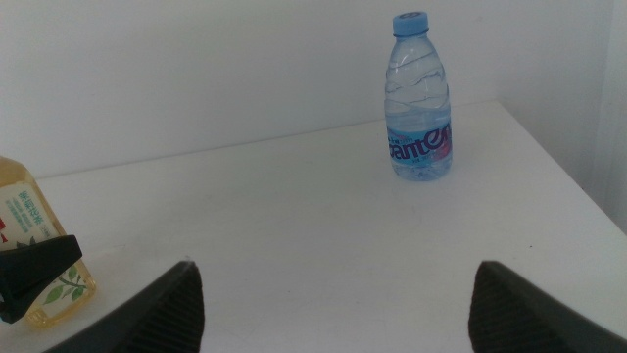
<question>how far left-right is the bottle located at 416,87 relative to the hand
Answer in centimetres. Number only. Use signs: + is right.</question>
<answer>+9.2</answer>
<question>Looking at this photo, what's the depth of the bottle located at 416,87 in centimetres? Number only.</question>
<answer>42.5</answer>
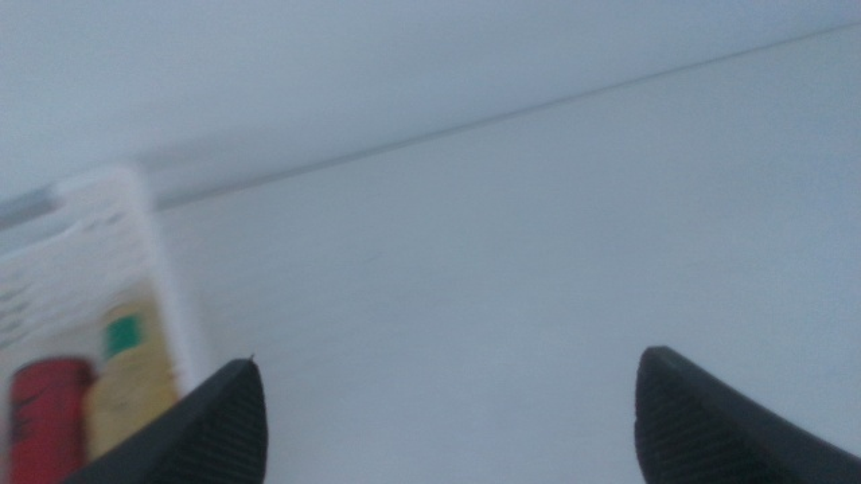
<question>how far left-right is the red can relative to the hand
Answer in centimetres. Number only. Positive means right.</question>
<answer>-28.0</answer>
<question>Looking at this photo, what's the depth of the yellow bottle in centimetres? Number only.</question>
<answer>43.2</answer>
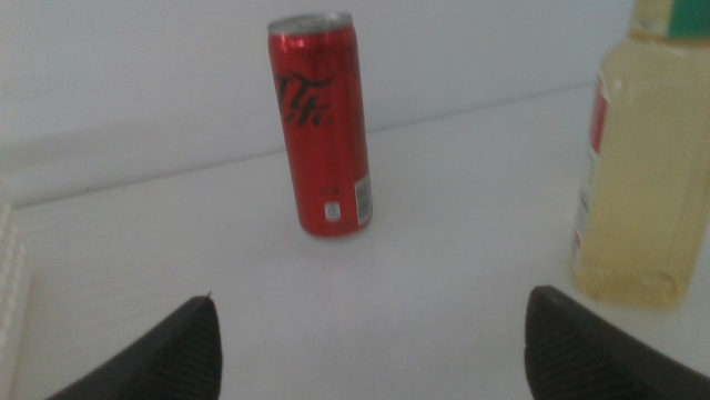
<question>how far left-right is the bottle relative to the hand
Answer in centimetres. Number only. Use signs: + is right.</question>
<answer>+14.9</answer>
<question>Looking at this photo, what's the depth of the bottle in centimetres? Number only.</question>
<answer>26.7</answer>
